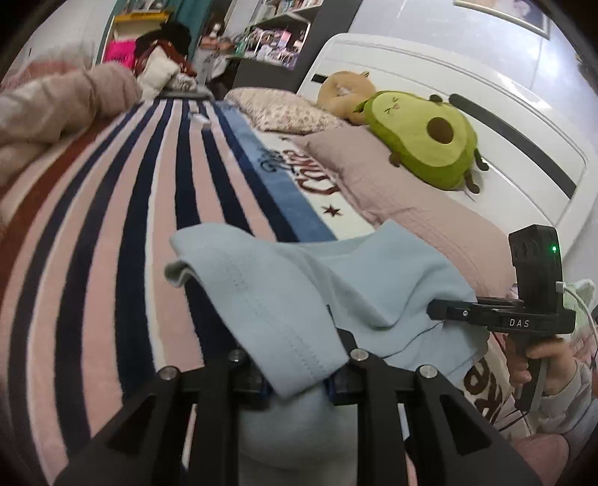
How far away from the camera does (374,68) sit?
75.1cm

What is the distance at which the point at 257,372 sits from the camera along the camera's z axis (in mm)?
73

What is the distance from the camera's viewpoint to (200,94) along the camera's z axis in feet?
4.312

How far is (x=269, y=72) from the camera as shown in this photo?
1025 millimetres

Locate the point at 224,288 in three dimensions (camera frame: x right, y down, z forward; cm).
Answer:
(-2.8, 1.4, 8.4)

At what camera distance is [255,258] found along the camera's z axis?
9.8 cm

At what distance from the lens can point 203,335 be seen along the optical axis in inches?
6.87

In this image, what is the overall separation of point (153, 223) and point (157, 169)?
167 mm

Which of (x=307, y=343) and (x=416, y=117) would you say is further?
(x=416, y=117)

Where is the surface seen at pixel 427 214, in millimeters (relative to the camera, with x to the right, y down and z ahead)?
(242, -69, 372)

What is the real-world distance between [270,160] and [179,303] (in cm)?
40.5

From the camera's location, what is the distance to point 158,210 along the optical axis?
271 mm

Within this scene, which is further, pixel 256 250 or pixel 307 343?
pixel 256 250

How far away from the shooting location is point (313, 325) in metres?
0.082

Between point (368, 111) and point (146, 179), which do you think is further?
point (368, 111)

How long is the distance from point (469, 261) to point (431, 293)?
0.166 metres

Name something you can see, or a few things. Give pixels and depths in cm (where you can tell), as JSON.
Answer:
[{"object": "avocado plush", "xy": [422, 142], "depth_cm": 49.8}, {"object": "striped blanket", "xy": [123, 209], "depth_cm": 24.8}, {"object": "white headboard", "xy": [486, 111]}, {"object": "pink quilted pillow", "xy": [407, 194], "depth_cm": 41.6}, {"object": "light blue pants", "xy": [307, 283]}]

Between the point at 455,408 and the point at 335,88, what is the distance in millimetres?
1129
